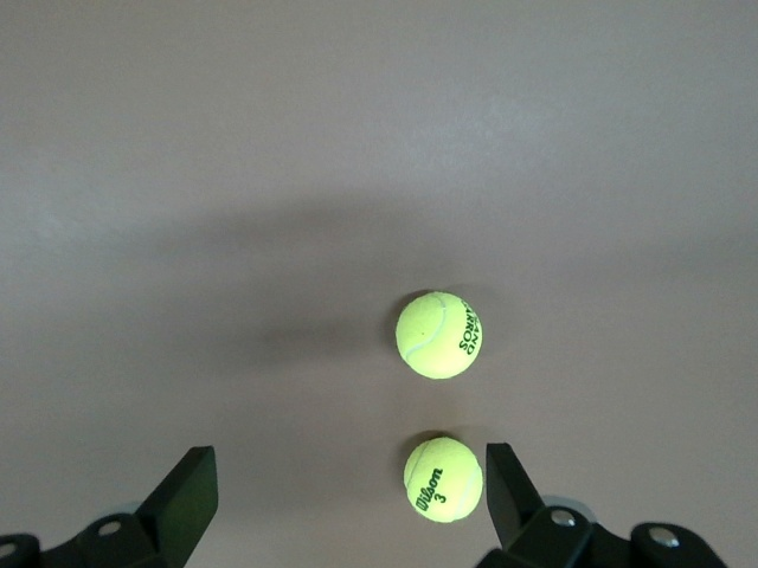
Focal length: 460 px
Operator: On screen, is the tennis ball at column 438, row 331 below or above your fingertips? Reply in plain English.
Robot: In the camera image, the tennis ball at column 438, row 331 is above the fingertips.
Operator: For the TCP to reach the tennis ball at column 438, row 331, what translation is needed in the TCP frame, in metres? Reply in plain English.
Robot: That's 0.054 meters to the right, 0.006 meters up and 0.174 meters forward.
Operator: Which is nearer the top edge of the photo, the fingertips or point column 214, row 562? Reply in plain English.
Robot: The fingertips are nearer the top of the photo than point column 214, row 562.
